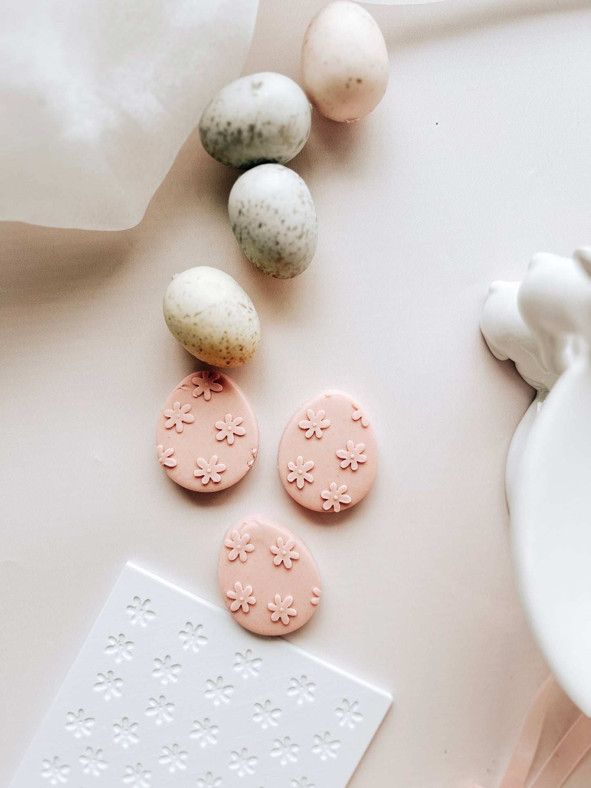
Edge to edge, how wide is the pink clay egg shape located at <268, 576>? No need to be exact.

approximately 3 centimeters

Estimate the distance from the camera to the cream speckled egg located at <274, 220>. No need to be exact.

approximately 25 centimeters

